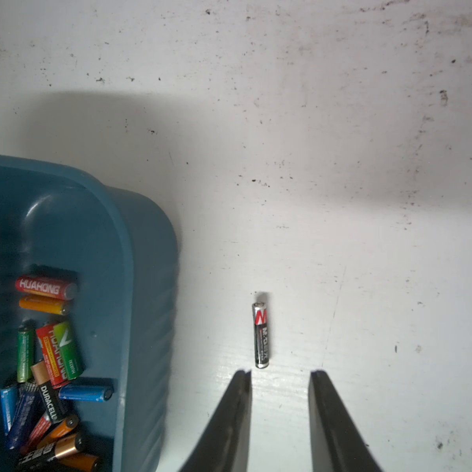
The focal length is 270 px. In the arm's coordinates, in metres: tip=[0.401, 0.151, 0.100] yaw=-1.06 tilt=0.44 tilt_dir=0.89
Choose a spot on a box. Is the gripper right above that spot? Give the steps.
Box: pixel (140, 286)
Spot straight below the gripper: (296, 304)
Gap right in the picture ≈ -0.079 m
Gap up in the picture ≈ 0.023 m
Picture right, in the arm's axes = (cos(yaw), sin(yaw)) = (cos(-1.06), sin(-1.06)) = (0.489, -0.872)
Picture up, in the arm's axes = (-sin(yaw), cos(yaw)) = (0.872, 0.489)
Move = gap right × picture right + gap up × picture up = -0.079 × (0.489, -0.872) + 0.023 × (0.872, 0.489) = (-0.019, 0.080) m
New position = tip + move = (0.401, 0.151) + (-0.019, 0.080) = (0.382, 0.231) m
Length of the move = √((-0.019)² + 0.080²) = 0.082 m
Lined up (within 0.02 m)? 0.082 ≥ 0.02, so no
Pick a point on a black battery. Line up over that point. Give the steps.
Black battery: pixel (262, 334)
Spot straight below the gripper: (296, 304)
Gap right in the picture ≈ -0.023 m
Gap up in the picture ≈ -0.018 m
Picture right, in the arm's axes = (cos(yaw), sin(yaw)) = (cos(-1.06), sin(-1.06)) = (0.489, -0.872)
Picture up, in the arm's axes = (-sin(yaw), cos(yaw)) = (0.872, 0.489)
Move = gap right × picture right + gap up × picture up = -0.023 × (0.489, -0.872) + (-0.018) × (0.872, 0.489) = (-0.027, 0.011) m
New position = tip + move = (0.401, 0.151) + (-0.027, 0.011) = (0.374, 0.162) m
Length of the move = √((-0.027)² + 0.011²) = 0.029 m
Lined up before moving (within 0.02 m)? 0.029 ≥ 0.02, so no
